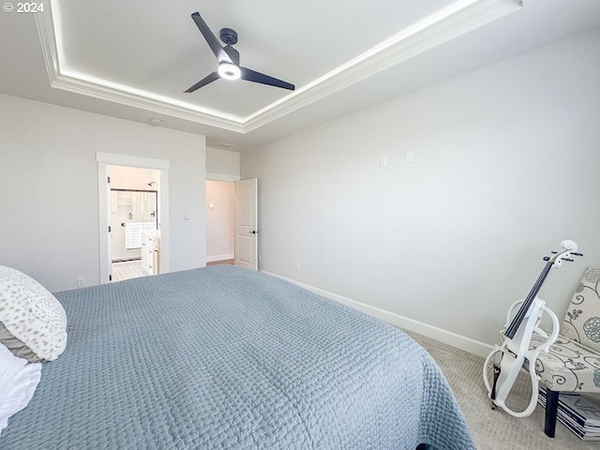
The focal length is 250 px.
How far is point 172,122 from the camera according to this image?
360 cm

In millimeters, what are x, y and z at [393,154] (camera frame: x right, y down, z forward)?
(1047, -795, 2846)

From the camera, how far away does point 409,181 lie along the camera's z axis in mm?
2727

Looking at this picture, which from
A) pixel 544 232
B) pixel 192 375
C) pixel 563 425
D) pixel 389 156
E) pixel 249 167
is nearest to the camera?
pixel 192 375

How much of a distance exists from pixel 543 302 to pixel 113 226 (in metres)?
7.32

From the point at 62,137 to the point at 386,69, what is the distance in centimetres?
379

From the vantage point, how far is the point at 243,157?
5.30 metres

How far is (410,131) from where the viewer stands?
270cm

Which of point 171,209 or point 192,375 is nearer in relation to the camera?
point 192,375

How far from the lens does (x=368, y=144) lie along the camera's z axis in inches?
121

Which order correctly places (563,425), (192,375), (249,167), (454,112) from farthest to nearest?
(249,167)
(454,112)
(563,425)
(192,375)

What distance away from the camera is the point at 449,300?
249 centimetres

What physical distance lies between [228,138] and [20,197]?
2722mm

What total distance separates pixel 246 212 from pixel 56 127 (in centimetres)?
290

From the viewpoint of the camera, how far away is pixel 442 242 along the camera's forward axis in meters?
2.51

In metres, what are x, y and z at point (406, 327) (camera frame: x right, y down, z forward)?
(1.18, 1.14, 2.82)

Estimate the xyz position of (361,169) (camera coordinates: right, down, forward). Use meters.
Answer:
(0.77, -0.70, 3.17)

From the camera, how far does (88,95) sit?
2.79 m

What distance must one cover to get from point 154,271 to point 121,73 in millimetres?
3084

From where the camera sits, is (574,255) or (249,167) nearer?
(574,255)

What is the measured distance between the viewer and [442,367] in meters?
2.13

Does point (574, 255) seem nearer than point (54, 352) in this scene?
No

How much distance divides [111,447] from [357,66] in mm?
2902
